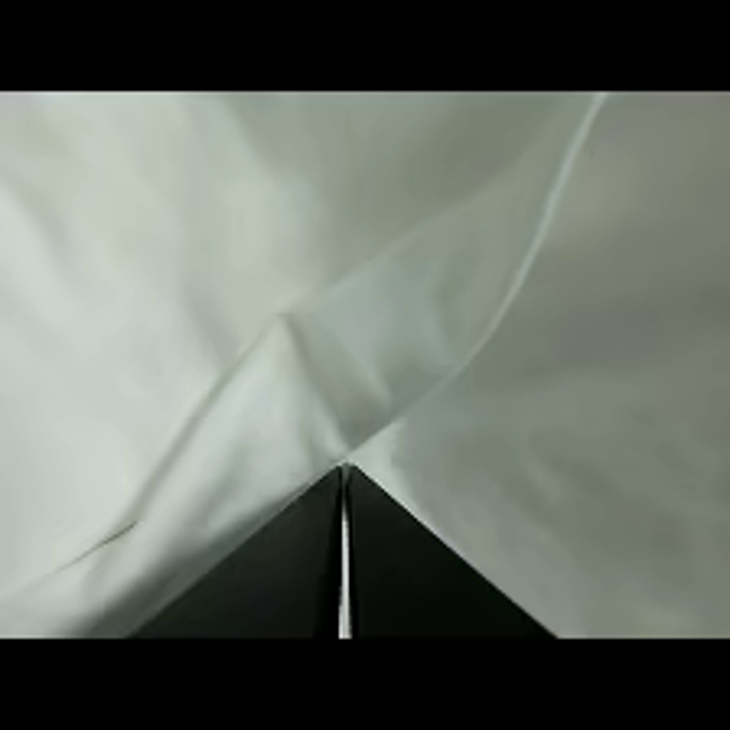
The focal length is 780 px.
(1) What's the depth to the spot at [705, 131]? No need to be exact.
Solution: 26 centimetres
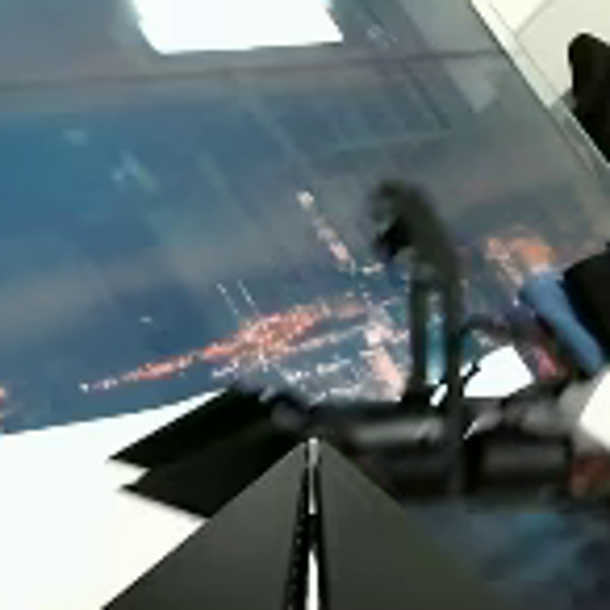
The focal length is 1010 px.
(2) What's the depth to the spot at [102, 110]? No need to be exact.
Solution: 83 centimetres
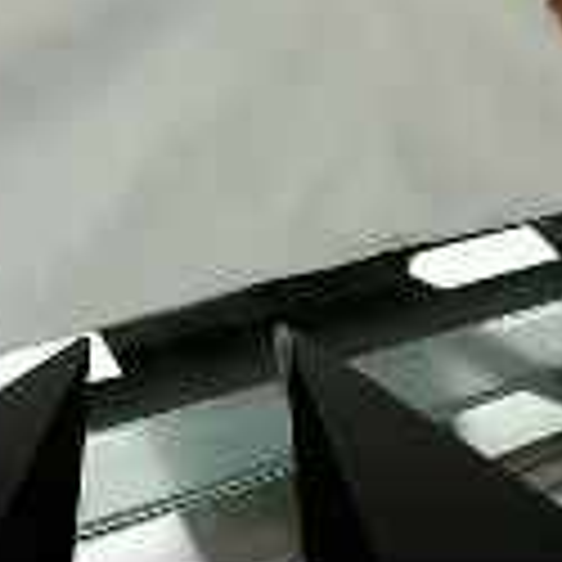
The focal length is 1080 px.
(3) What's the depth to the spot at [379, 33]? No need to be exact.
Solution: 35 centimetres
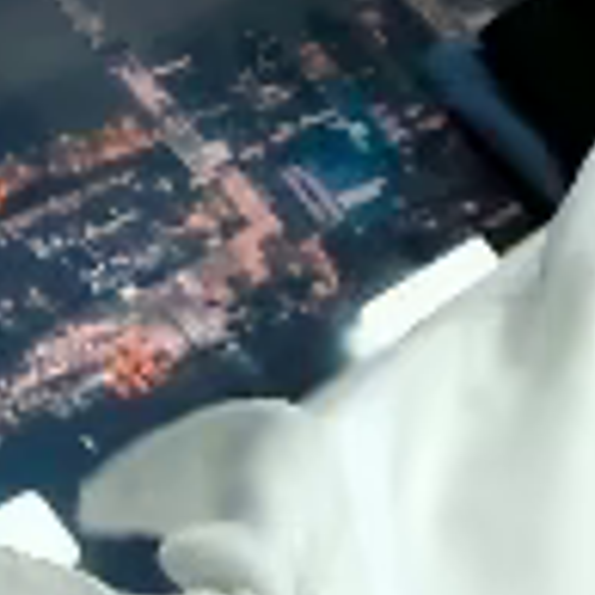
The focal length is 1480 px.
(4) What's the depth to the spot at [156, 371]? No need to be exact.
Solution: 73 centimetres
